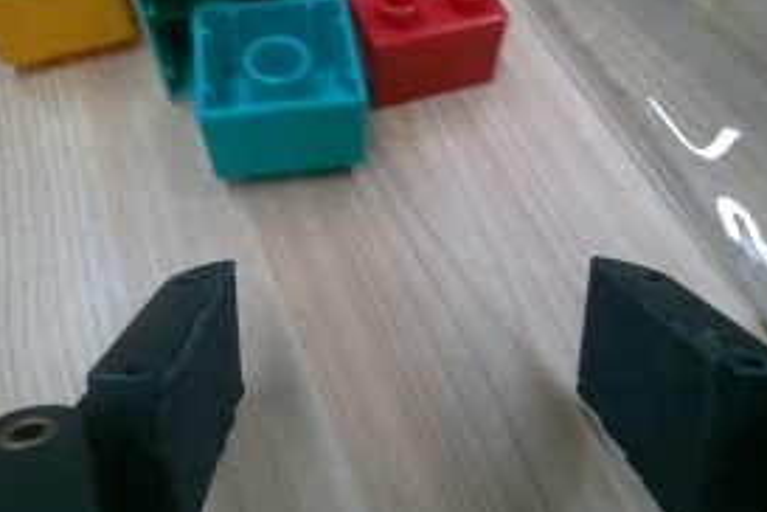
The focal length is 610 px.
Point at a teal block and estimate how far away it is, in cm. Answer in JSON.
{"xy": [282, 82], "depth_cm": 11.6}
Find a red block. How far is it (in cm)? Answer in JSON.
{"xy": [431, 15], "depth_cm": 13.3}
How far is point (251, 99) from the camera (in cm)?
12.2
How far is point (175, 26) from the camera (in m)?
0.136
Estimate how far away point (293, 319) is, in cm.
11.6
